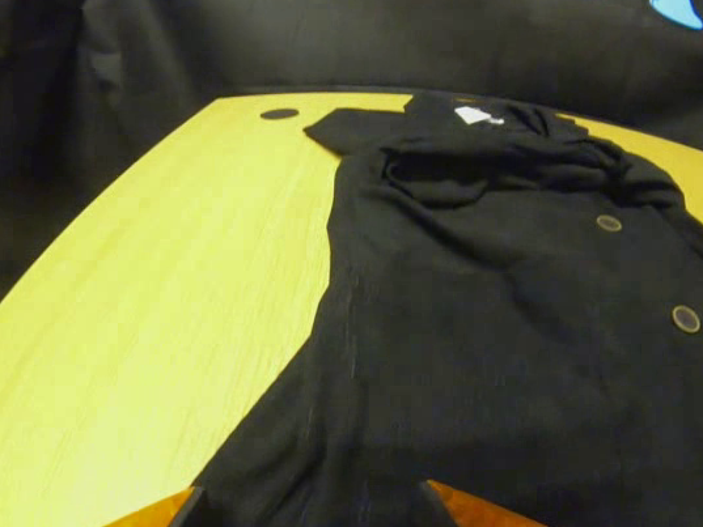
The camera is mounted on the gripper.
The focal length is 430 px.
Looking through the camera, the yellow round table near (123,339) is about 8 inches away.
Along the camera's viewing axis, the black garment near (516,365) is 7 inches out.
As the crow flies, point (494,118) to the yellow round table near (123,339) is 19 inches.
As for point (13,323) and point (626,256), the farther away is point (626,256).
